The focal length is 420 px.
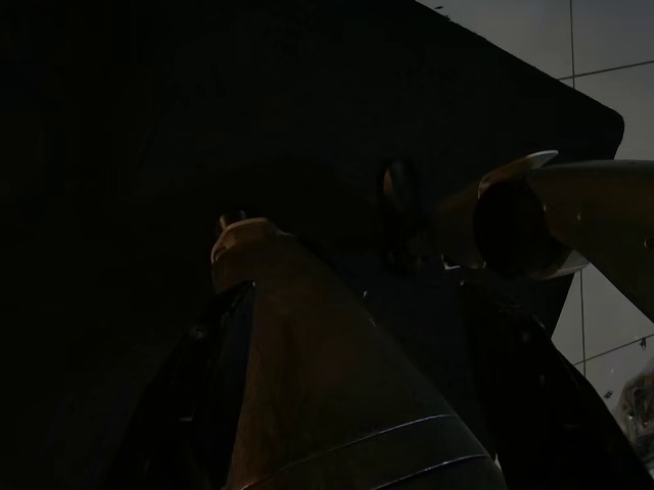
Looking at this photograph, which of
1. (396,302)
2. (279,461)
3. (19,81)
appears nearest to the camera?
(279,461)

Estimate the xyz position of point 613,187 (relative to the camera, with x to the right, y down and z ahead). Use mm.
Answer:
(150, -29, 222)

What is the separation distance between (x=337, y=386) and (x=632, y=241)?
178mm

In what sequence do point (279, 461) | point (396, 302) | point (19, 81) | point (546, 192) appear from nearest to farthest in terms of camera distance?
point (279, 461) → point (546, 192) → point (19, 81) → point (396, 302)

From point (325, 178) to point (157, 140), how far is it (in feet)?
0.72

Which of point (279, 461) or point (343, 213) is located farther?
point (343, 213)

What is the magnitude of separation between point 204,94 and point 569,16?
616mm

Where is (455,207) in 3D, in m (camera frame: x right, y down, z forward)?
(0.120, -0.034, 0.410)

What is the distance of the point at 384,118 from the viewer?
1.981ft

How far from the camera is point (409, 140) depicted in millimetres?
619

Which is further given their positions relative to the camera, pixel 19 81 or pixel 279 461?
pixel 19 81

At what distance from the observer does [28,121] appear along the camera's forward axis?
0.47 metres

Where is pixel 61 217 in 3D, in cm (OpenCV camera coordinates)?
(-32.0, -2.8, 48.8)

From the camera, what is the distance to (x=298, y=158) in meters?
0.57

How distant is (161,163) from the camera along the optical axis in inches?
20.37

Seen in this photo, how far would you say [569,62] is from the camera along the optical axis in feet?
2.33

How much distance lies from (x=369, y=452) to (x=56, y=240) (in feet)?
1.70

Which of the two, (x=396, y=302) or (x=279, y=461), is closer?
(x=279, y=461)

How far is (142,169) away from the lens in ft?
1.68

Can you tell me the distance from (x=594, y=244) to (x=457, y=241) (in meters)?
0.17

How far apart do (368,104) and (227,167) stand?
0.22 m

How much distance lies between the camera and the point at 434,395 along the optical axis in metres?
0.12

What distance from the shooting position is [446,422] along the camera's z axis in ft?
0.37
